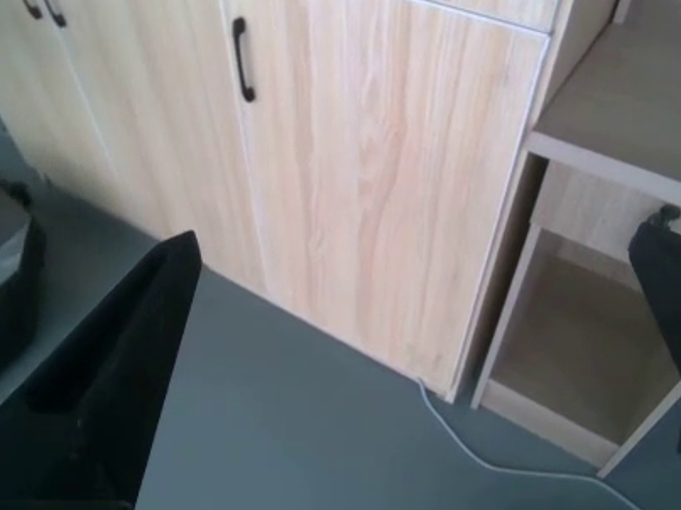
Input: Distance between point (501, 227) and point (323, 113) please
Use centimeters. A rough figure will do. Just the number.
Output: 28
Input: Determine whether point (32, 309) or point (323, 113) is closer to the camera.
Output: point (323, 113)
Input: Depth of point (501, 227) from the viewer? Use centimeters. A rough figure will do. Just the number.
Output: 72
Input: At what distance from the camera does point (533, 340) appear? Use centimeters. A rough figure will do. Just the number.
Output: 105
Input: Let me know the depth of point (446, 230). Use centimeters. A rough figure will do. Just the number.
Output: 77
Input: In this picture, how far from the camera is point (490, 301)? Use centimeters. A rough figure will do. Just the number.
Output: 86
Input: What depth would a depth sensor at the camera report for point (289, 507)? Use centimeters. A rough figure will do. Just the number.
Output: 97
